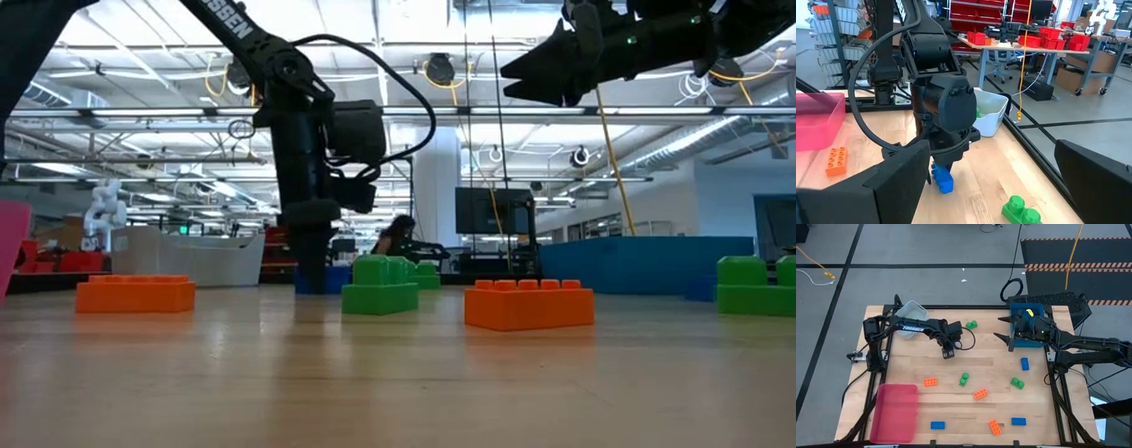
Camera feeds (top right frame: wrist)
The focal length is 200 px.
[request] Ignoring left-right and up-down, how far ahead of the fingers along the tool axis is the brick at (942, 180)?
[reply] About 21.1 cm
[request] With respect to the gripper, is the brick at (942, 180) located on the left or on the right?
[reply] Left
[request] The brick at (942, 180): how far above or below the gripper axis, as the wrist camera sees it?
[reply] Down by 19.5 cm
